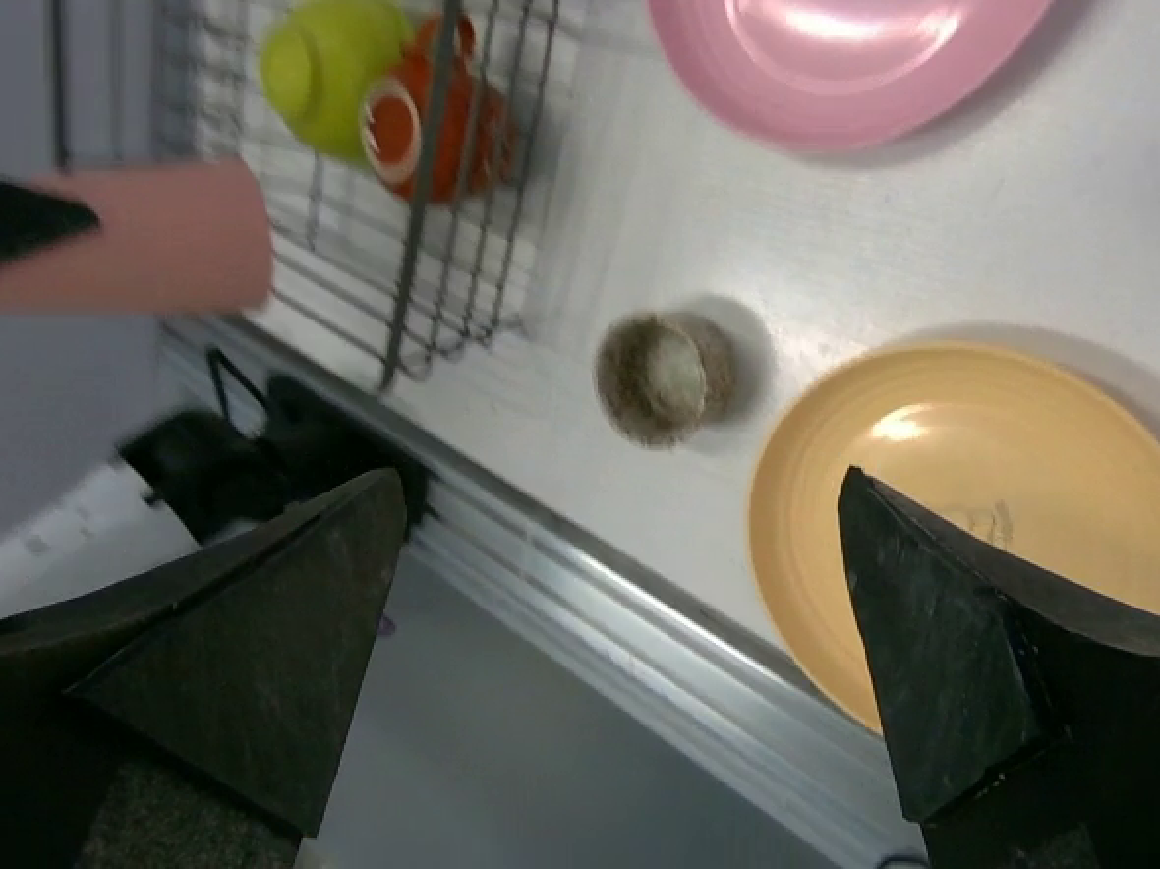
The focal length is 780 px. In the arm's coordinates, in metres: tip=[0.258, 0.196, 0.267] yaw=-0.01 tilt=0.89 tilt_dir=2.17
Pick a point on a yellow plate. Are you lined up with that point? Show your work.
Yellow plate: pixel (1011, 447)
Spot straight below the gripper: (950, 354)
Offset right in the picture ≈ 0.025 m
Offset up in the picture ≈ -0.041 m
Picture right, in the arm's axes = (cos(yaw), sin(yaw)) = (cos(-0.01), sin(-0.01)) = (1.000, -0.010)
Picture up, in the arm's axes = (-sin(yaw), cos(yaw)) = (0.010, 1.000)
Move = offset right × picture right + offset up × picture up = 0.025 × (1.000, -0.010) + (-0.041) × (0.010, 1.000) = (0.025, -0.041) m
New position = tip + move = (0.258, 0.196) + (0.025, -0.041) = (0.283, 0.155) m
Distance to move = √(0.025² + (-0.041)²) = 0.048 m
Lined up (within 0.02 m)? 0.048 ≥ 0.02, so no
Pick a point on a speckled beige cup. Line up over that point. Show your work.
Speckled beige cup: pixel (661, 366)
Spot straight below the gripper: (950, 354)
Offset right in the picture ≈ -0.160 m
Offset up in the picture ≈ -0.021 m
Picture right, in the arm's axes = (cos(yaw), sin(yaw)) = (cos(-0.01), sin(-0.01)) = (1.000, -0.010)
Picture up, in the arm's axes = (-sin(yaw), cos(yaw)) = (0.010, 1.000)
Move = offset right × picture right + offset up × picture up = -0.160 × (1.000, -0.010) + (-0.021) × (0.010, 1.000) = (-0.160, -0.019) m
New position = tip + move = (0.258, 0.196) + (-0.160, -0.019) = (0.098, 0.177) m
Distance to move = √((-0.160)² + (-0.019)²) = 0.161 m
Lined up before the move (within 0.02 m)? 0.161 ≥ 0.02, so no
